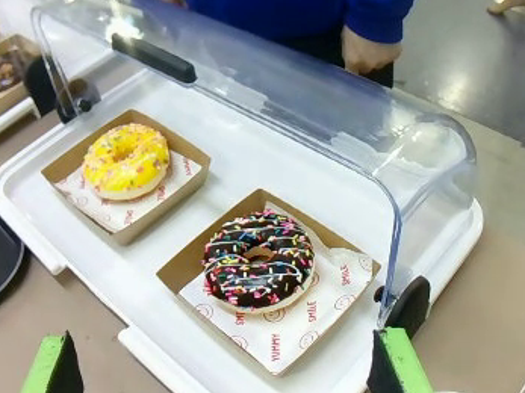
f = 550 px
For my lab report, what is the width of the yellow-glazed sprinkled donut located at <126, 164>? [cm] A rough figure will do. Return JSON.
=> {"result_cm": 9}
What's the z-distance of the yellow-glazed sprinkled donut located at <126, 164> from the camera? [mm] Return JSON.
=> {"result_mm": 545}
